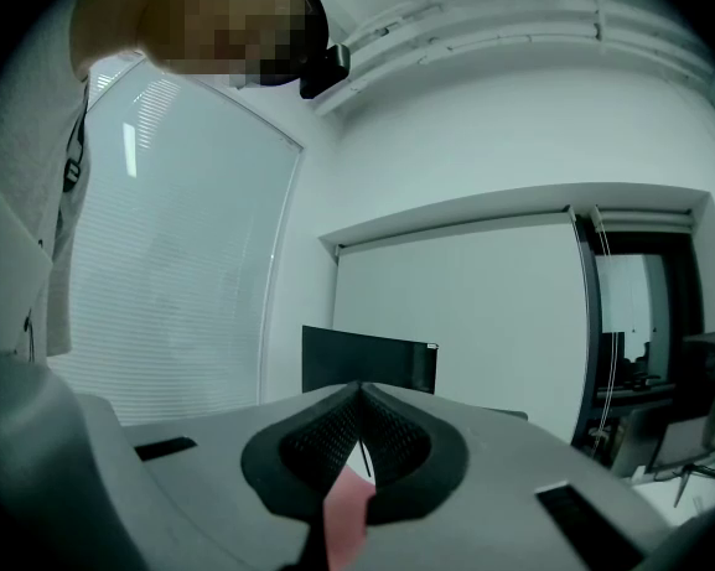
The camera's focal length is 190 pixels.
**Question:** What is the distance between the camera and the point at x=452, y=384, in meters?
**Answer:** 0.710

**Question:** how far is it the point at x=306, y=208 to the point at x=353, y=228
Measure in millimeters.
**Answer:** 377

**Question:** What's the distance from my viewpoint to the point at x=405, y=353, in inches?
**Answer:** 19.9

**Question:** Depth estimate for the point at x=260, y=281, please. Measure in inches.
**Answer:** 37.0

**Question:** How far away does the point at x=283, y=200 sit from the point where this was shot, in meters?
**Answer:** 1.063

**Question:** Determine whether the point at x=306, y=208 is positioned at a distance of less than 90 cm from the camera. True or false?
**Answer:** false

